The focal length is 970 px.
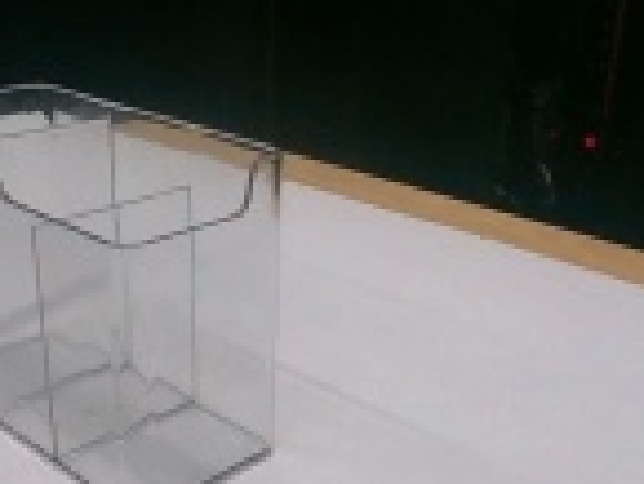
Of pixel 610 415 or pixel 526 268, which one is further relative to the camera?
pixel 526 268

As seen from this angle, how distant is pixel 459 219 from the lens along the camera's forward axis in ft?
1.98

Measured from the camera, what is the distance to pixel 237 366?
0.29 m

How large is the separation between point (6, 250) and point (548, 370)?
0.698ft

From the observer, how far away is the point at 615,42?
2097mm

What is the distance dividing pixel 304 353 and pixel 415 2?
4.655 feet

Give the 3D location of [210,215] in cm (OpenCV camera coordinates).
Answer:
(-3.5, -0.8, 30.8)

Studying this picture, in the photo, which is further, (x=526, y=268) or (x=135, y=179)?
(x=526, y=268)

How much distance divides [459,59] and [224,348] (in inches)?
60.04

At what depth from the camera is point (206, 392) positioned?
28.4 cm

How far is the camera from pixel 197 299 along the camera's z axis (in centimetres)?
26.8

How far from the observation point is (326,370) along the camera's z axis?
1.224 ft

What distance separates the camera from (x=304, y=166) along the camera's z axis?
0.71 m

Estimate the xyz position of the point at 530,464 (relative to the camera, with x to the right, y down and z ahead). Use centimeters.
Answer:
(6.9, 7.4, 31.8)

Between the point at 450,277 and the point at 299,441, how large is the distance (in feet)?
0.54

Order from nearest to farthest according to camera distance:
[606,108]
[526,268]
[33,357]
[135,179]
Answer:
[33,357] < [135,179] < [526,268] < [606,108]

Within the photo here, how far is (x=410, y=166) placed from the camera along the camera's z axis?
5.973ft

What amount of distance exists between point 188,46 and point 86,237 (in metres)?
1.31

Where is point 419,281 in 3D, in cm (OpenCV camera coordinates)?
(4.6, 2.0, 46.0)

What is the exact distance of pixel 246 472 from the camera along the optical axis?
303 millimetres

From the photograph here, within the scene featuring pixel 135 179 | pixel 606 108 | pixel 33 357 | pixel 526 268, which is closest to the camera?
pixel 33 357

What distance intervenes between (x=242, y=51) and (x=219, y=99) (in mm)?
93
